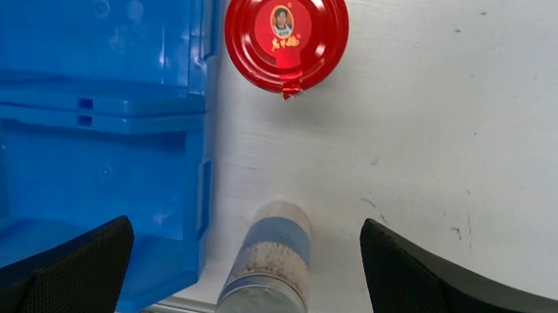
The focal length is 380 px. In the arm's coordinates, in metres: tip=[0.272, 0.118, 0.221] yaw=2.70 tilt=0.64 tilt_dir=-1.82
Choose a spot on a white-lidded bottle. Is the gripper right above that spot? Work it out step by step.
White-lidded bottle: pixel (262, 300)
Going straight down, the gripper lands at: (287, 142)
Offset right in the image: about -0.002 m
Offset up in the image: about -0.074 m
Image right, in the arm's axes = (cos(yaw), sin(yaw)) = (cos(2.70), sin(2.70)) = (-0.904, 0.427)
Image up, in the arm's axes = (-sin(yaw), cos(yaw)) = (-0.427, -0.904)
Move = offset right * image right + offset up * image up = -0.002 * (-0.904, 0.427) + (-0.074) * (-0.427, -0.904) = (0.033, 0.066) m
Target = tip + move = (0.272, 0.118) + (0.033, 0.066) = (0.305, 0.184) m
Length of the move = sqrt(0.033^2 + 0.066^2) = 0.074 m
Lined up (within 0.02 m)? 0.074 >= 0.02, so no
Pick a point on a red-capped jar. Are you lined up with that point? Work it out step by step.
Red-capped jar: pixel (286, 26)
Going straight down, the gripper lands at: (287, 142)
Offset right in the image: about 0.008 m
Offset up in the image: about 0.082 m
Image right, in the arm's axes = (cos(yaw), sin(yaw)) = (cos(2.70), sin(2.70)) = (-0.904, 0.427)
Image up, in the arm's axes = (-sin(yaw), cos(yaw)) = (-0.427, -0.904)
Move = offset right * image right + offset up * image up = 0.008 * (-0.904, 0.427) + 0.082 * (-0.427, -0.904) = (-0.042, -0.071) m
Target = tip + move = (0.272, 0.118) + (-0.042, -0.071) = (0.230, 0.047) m
Length of the move = sqrt((-0.042)^2 + (-0.071)^2) = 0.082 m
Lined up (within 0.02 m)? 0.082 >= 0.02, so no
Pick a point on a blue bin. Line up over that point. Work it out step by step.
Blue bin: pixel (99, 28)
Going straight down, the gripper lands at: (287, 142)
Offset right in the image: about -0.173 m
Offset up in the image: about 0.099 m
Image right, in the arm's axes = (cos(yaw), sin(yaw)) = (cos(2.70), sin(2.70)) = (-0.904, 0.427)
Image up, in the arm's axes = (-sin(yaw), cos(yaw)) = (-0.427, -0.904)
Move = offset right * image right + offset up * image up = -0.173 * (-0.904, 0.427) + 0.099 * (-0.427, -0.904) = (0.114, -0.163) m
Target = tip + move = (0.272, 0.118) + (0.114, -0.163) = (0.386, -0.045) m
Length of the move = sqrt(0.114^2 + (-0.163)^2) = 0.199 m
Lined up to begin with (within 0.02 m)? 0.199 >= 0.02, so no
